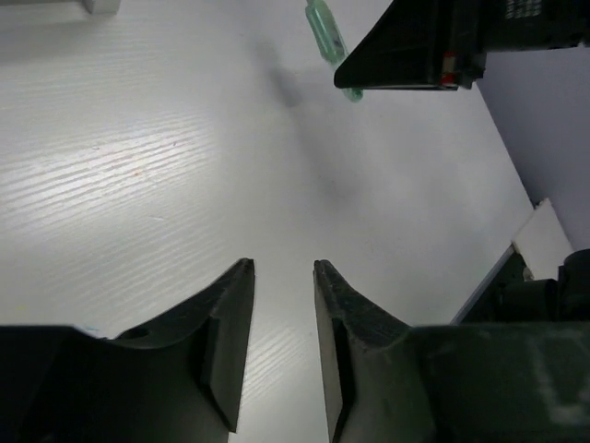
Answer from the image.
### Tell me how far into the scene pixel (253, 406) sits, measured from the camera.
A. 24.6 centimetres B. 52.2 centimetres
A.

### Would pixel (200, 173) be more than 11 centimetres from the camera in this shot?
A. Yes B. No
A.

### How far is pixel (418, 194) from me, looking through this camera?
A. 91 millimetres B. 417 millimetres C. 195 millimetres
B.

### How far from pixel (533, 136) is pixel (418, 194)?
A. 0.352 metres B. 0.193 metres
A.

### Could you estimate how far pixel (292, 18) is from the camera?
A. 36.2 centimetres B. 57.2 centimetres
A.

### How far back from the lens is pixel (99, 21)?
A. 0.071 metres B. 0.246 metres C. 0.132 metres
B.

